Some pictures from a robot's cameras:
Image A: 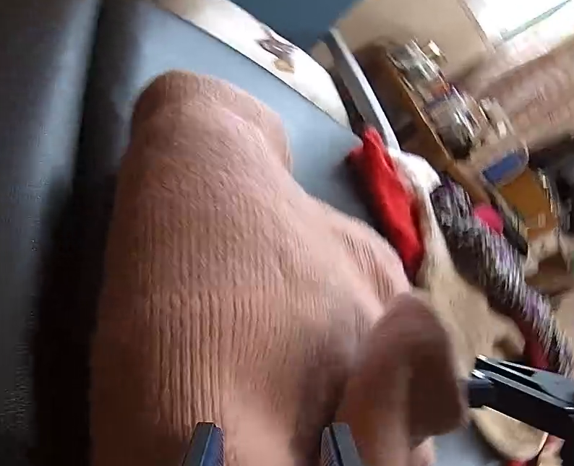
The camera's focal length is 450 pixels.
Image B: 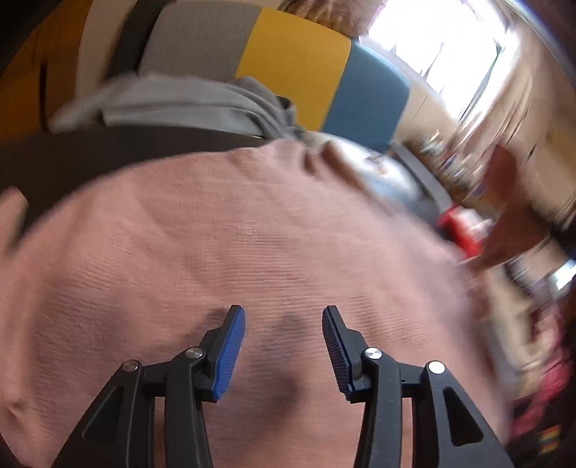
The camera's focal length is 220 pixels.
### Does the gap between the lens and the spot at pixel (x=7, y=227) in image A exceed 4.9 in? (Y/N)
Y

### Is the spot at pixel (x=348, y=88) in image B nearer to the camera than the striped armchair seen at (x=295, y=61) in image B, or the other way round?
The striped armchair seen at (x=295, y=61) in image B is the nearer one.

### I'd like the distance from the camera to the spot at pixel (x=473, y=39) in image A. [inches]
61.1 in from the camera.

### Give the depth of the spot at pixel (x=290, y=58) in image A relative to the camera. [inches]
The depth is 34.9 in.

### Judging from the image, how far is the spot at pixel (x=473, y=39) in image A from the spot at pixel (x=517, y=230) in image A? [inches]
Around 33.9 in.

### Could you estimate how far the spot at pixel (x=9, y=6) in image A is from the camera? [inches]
10.8 in.

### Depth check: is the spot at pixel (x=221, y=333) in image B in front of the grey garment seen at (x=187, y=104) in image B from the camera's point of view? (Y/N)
Y

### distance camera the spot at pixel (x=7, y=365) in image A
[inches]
The camera is 6.4 in from the spot at pixel (x=7, y=365) in image A.

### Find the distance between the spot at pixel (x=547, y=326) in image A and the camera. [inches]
About 21.8 in.

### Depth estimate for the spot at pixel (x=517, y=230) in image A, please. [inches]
About 72.6 in from the camera.

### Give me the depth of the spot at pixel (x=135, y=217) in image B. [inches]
It's roughly 5.8 in from the lens.

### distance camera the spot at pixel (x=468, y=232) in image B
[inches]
Depth: 14.8 in.

